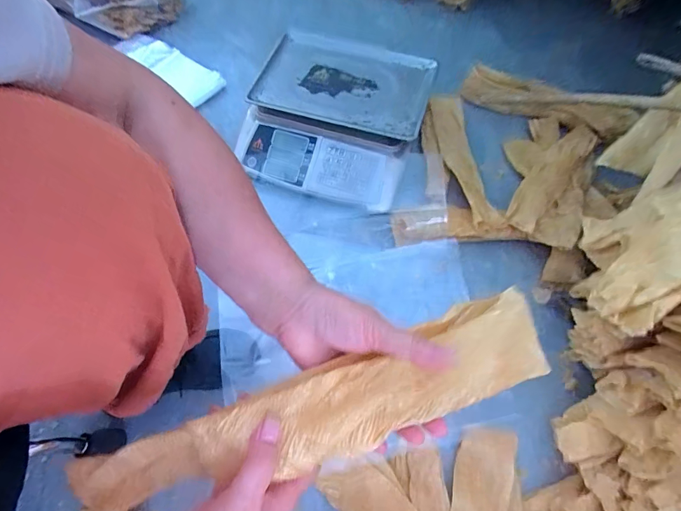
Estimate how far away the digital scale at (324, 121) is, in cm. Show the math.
Edge pixels: (249, 90), (417, 138)
Actual size ≈ 36.4 cm
Size in pixels = sqrt((417 - 249)^2 + (138 - 90)^2) = 175 px
Focal length ≈ 370 px
Depth = focal length * actual size / size in pixels = 370 * 36.4 / 175 = 77.0 cm
